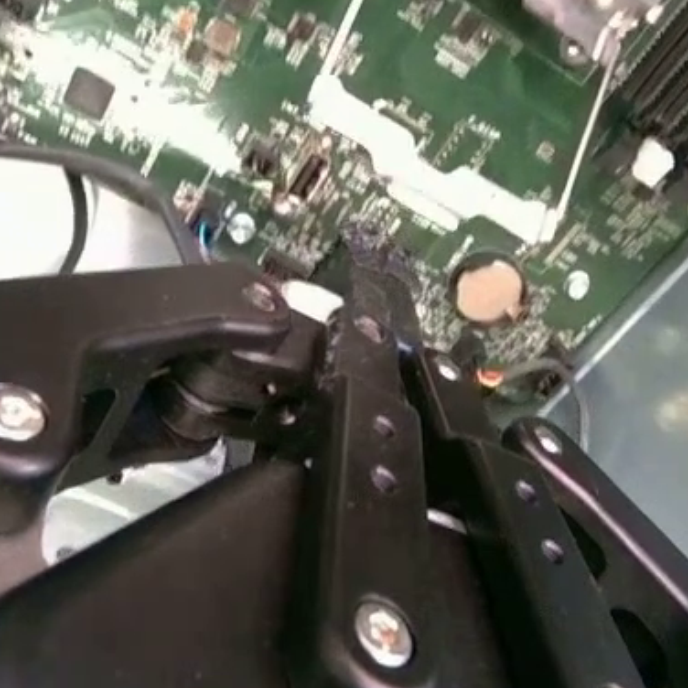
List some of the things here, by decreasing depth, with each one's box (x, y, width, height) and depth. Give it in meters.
black cable: [503, 357, 88, 95], 0.214 m
black cable: [59, 168, 31, 106], 0.203 m

